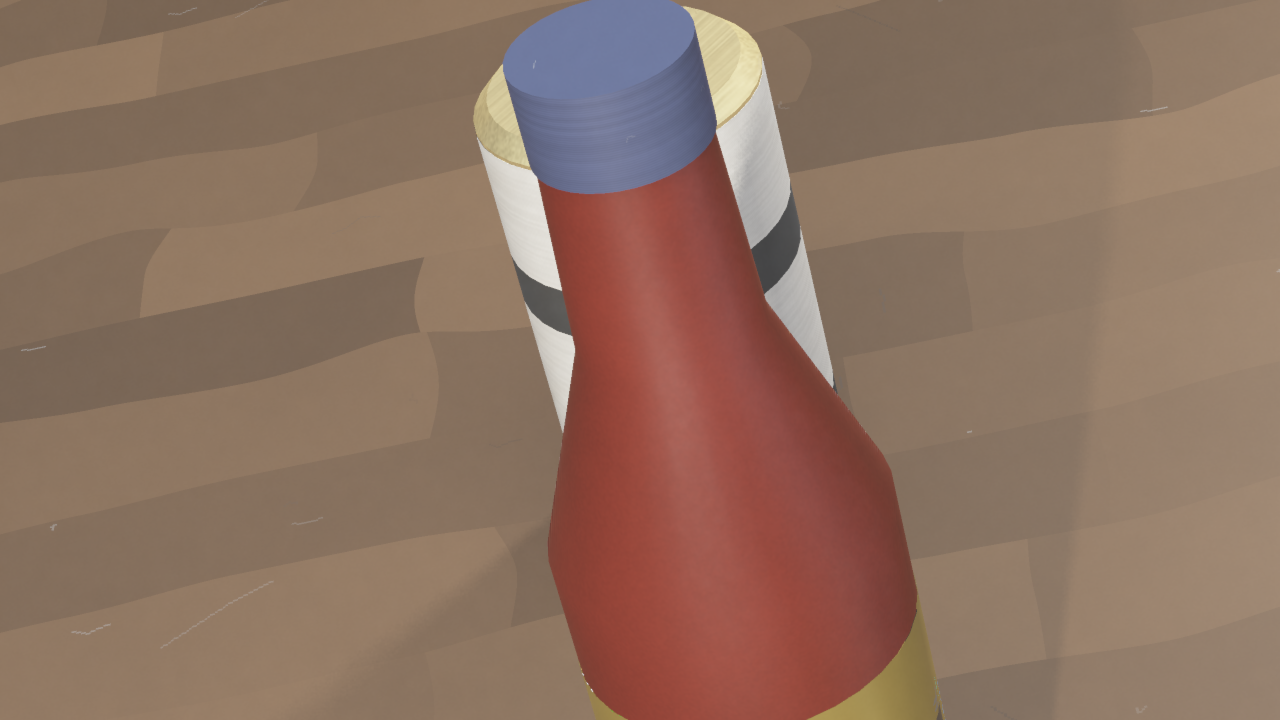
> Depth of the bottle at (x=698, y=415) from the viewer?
Maybe 486 mm.
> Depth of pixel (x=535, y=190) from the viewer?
Maybe 670 mm.
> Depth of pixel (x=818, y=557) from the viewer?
Maybe 497 mm.
